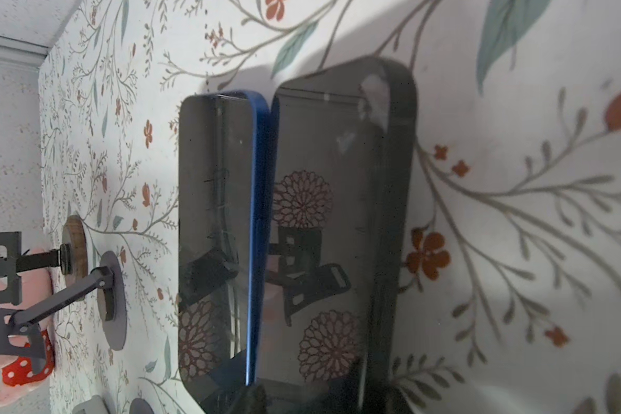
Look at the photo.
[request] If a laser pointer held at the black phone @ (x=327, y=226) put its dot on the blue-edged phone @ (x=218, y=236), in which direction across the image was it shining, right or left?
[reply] Left.
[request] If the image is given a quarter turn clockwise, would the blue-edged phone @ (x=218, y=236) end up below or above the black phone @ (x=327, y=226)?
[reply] Above.
